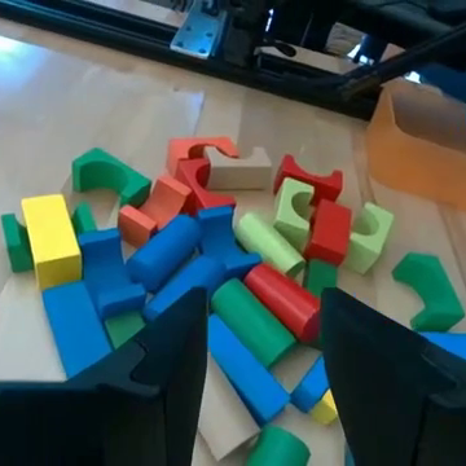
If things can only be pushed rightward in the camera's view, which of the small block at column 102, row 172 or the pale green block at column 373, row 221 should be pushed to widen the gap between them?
The pale green block
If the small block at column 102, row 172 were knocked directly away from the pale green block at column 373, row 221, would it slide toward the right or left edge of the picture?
Left
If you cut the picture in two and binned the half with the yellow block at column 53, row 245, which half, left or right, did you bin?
Left
